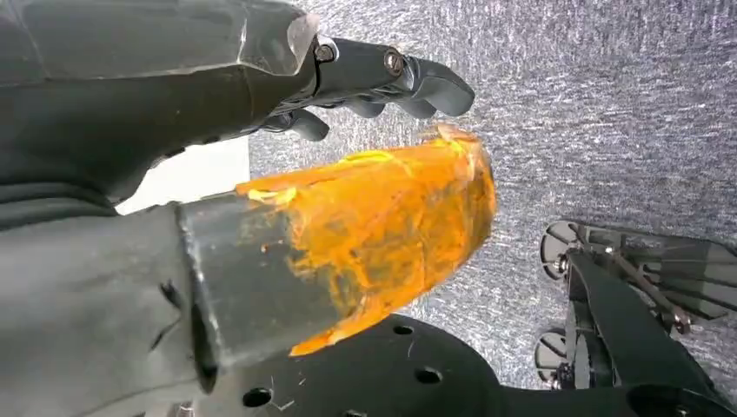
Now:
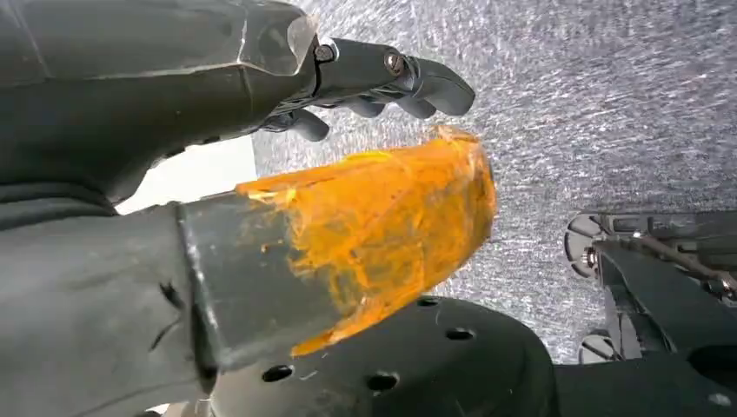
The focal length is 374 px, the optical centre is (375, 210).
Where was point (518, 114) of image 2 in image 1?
[518, 111]
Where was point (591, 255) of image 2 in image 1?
[563, 262]
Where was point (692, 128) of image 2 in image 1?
[680, 154]
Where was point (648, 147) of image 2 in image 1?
[636, 166]
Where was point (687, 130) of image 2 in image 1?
[676, 156]
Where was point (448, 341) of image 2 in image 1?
[417, 384]
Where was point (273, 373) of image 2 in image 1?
[254, 395]
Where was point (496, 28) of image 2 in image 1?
[511, 18]
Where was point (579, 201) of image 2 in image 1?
[561, 207]
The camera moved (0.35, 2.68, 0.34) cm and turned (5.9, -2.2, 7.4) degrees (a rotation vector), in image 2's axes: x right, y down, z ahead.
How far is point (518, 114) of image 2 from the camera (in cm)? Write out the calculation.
Match in image 1: (518, 111)
Lens distortion: small
Corrected for the turn = (518, 111) rotated by (-5.9, 2.2, -7.4) degrees = (520, 132)
Parallax in y = 132 - 114 = 18 px
Pixels from centre = 132 - 210 = -78 px
Depth = (focal length × move down - pixels from centre × move ahead) / parallax = (374 × 2.68 - (-78) × 0.34) / 18 = (1002.32 - (-26.52)) / 18 = 1028.84 / 18 = 57.2 cm
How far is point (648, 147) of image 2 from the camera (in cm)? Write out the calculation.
Match in image 1: (636, 166)
Lens distortion: small
Corrected for the turn = (636, 166) rotated by (-5.9, 2.2, -7.4) degrees = (649, 169)
Parallax in y = 169 - 147 = 22 px
Pixels from centre = 169 - 210 = -41 px
Depth = (focal length × move down - pixels from centre × move ahead) / parallax = (374 × 2.68 - (-41) × 0.34) / 22 = (1002.32 - (-13.94)) / 22 = 1016.26 / 22 = 46.2 cm
